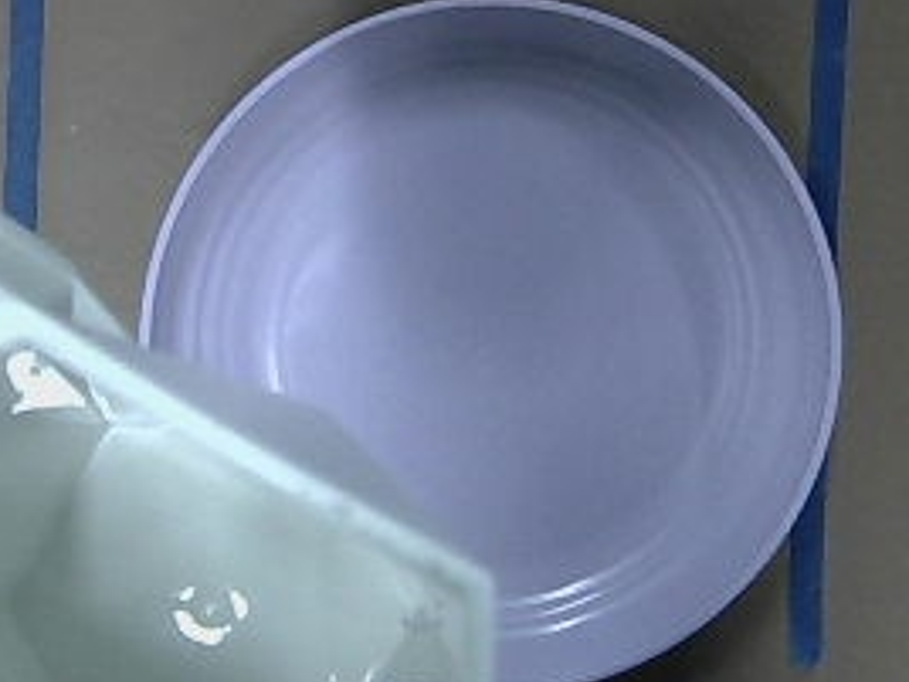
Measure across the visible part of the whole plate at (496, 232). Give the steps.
Real span ≈ 19.7 cm
Opposite edges: (285, 64), (776, 546)
Span in pixels = sqrt((776 - 285)^2 + (546 - 64)^2) = 688 px
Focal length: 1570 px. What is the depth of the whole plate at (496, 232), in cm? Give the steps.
Depth = focal length * real span / span in pixels = 1570 * 19.7 / 688 = 45.0 cm
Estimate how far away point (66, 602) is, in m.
0.23
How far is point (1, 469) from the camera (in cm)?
20.5
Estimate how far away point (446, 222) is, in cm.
46.4
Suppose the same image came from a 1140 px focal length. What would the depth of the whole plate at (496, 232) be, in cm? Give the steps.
Depth = focal length * real span / span in pixels = 1140 * 19.7 / 688 = 32.6 cm
